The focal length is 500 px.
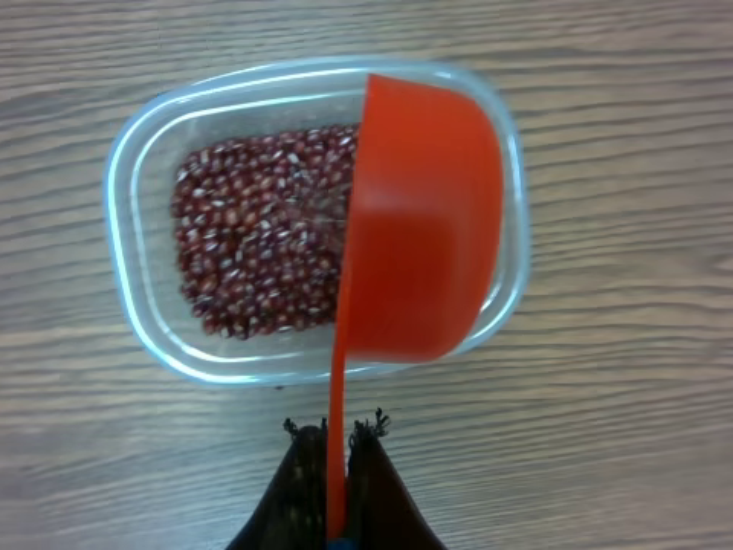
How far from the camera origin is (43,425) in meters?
0.255

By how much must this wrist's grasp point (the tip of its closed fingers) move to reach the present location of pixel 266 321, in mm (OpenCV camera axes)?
(-41, -14, 125)

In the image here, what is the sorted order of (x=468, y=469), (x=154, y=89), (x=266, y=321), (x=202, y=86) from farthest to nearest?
(x=468, y=469) → (x=154, y=89) → (x=266, y=321) → (x=202, y=86)

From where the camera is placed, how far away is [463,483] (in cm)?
28.3

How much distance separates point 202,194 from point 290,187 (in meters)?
0.040

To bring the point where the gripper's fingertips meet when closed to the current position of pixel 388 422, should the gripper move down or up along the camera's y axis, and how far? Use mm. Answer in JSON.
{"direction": "down", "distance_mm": 47}

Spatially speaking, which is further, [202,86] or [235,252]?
[235,252]

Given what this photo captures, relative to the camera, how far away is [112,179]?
0.571ft

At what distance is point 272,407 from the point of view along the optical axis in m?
0.266

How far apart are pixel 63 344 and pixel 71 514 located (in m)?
0.094

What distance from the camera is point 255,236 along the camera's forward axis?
0.224 metres

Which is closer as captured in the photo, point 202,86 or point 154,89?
point 202,86

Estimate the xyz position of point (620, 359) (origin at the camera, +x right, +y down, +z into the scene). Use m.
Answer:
(0.143, 0.048, 0.284)

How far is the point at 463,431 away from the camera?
0.279 m

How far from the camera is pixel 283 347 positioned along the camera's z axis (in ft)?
0.673

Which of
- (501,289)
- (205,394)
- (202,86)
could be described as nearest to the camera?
(202,86)

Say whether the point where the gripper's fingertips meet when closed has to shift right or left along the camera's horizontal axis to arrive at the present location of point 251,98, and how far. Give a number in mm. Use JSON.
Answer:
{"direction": "left", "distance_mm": 39}

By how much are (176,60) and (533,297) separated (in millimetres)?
223

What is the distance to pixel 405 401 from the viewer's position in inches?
10.78

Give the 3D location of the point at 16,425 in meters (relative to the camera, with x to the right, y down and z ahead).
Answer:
(-0.185, 0.080, 0.253)

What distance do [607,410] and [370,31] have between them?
0.245m

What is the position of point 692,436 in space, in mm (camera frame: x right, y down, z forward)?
(190, 94, 294)

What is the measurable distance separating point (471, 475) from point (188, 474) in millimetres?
157

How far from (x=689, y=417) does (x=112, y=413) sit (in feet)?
1.064

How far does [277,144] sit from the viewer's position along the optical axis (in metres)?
0.227

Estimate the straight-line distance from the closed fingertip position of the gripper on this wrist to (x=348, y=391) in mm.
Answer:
177

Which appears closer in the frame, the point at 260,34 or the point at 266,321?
the point at 266,321
